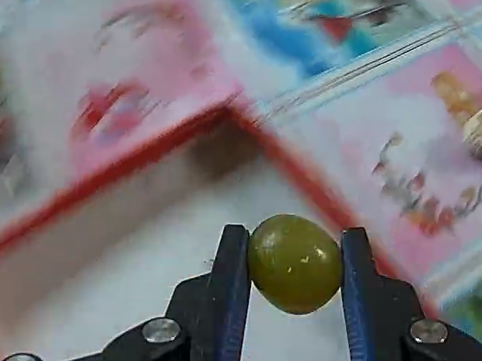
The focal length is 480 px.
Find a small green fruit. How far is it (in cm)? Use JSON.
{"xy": [293, 263], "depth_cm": 10.8}
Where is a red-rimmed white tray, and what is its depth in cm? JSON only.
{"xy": [114, 275], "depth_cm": 24.2}
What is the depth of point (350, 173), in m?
0.285
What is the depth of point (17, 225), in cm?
22.3
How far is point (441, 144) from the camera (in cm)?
29.4
